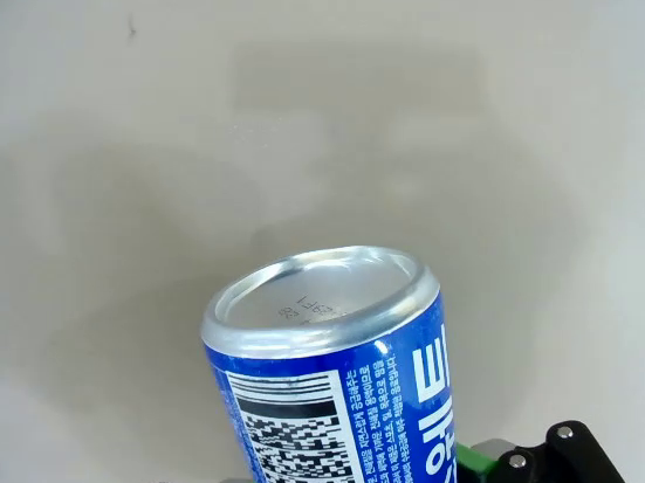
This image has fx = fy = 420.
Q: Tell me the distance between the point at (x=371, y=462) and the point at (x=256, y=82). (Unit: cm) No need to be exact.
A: Around 11 cm.
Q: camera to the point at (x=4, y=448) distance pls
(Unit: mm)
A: Around 146 mm.
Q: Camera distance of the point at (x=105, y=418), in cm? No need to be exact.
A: Around 15 cm.
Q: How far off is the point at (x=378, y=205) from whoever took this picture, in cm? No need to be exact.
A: Around 14 cm.
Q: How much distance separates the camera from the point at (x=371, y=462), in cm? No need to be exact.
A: Around 8 cm.
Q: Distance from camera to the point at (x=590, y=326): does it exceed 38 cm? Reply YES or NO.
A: NO.
